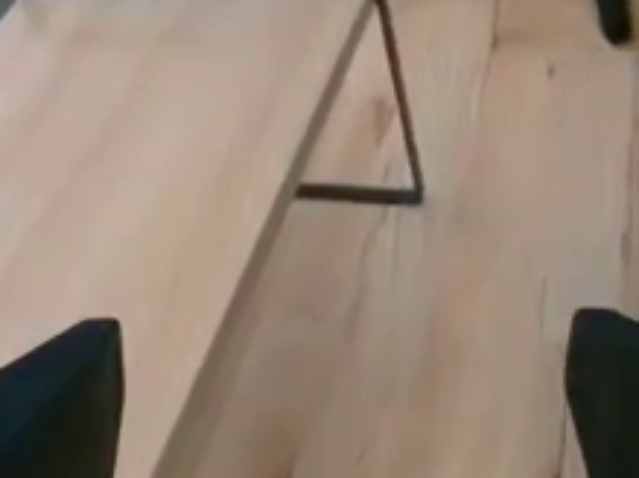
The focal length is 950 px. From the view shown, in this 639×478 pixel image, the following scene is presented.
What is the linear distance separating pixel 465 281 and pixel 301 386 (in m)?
0.10

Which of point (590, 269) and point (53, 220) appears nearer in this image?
point (53, 220)

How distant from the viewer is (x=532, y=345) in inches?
17.96

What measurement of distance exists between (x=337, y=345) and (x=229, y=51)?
158 millimetres

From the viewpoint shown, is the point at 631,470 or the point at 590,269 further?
the point at 590,269

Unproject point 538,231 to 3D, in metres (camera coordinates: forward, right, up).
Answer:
(0.505, 0.114, 0.004)

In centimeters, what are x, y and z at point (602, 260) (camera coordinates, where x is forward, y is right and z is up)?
(48.3, 14.1, -1.0)

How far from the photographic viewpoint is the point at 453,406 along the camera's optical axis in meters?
0.44

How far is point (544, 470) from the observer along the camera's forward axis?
1.350ft

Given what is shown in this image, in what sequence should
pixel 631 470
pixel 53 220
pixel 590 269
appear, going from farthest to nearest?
1. pixel 590 269
2. pixel 53 220
3. pixel 631 470

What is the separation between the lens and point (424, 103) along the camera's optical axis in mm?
597

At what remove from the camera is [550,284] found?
1.573 feet

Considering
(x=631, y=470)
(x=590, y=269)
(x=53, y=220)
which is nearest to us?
(x=631, y=470)

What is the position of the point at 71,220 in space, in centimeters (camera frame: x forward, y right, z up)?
(36.0, -9.6, 0.7)

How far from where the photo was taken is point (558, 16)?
0.63m

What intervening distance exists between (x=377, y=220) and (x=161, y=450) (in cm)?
27.8

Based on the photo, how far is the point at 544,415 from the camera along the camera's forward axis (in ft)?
1.41

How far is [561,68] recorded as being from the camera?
0.59 m

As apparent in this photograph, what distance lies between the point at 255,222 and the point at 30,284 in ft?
0.28

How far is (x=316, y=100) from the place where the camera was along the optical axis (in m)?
0.38

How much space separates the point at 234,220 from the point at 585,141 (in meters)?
0.28

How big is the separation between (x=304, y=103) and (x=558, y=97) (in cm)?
24.8
